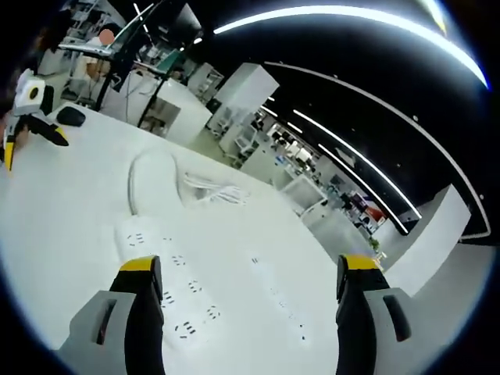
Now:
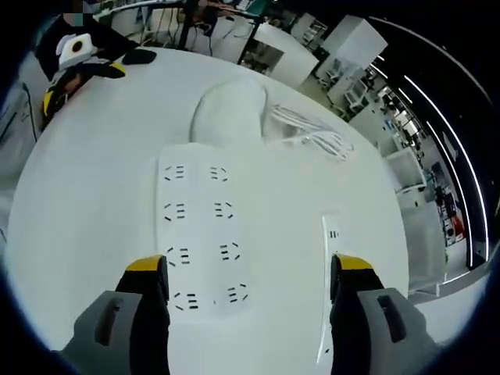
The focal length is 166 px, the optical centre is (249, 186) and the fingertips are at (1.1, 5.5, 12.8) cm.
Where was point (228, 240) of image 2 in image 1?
[191, 279]
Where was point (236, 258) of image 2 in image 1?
[200, 290]
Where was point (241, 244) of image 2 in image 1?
[199, 280]
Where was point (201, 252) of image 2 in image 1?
[177, 291]
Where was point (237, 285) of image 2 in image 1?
[210, 307]
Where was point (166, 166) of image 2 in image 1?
[127, 235]
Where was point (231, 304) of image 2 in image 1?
[213, 321]
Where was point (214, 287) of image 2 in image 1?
[194, 313]
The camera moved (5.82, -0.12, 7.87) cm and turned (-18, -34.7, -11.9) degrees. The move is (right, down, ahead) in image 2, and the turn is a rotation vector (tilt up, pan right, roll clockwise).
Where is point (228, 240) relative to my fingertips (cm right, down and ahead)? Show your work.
In image 1: (191, 279)
Lens distortion: too large to triangulate
Estimated depth: about 16.5 cm
Right of the camera: about -2.1 cm
Down from the camera: about 5.6 cm
Offset = (right, down, depth) - fingertips = (-2.1, 5.6, 16.5) - (1.1, 5.5, 12.8) = (-3.2, 0.1, 3.7) cm
Between the fingers? no
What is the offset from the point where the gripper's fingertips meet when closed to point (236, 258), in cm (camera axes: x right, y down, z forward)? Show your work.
In image 1: (200, 290)
Lens distortion: too large to triangulate
Estimated depth: about 16.0 cm
Right of the camera: about -1.3 cm
Down from the camera: about 7.5 cm
Offset = (right, down, depth) - fingertips = (-1.3, 7.5, 16.0) - (1.1, 5.5, 12.8) = (-2.4, 2.0, 3.2) cm
Between the fingers? no
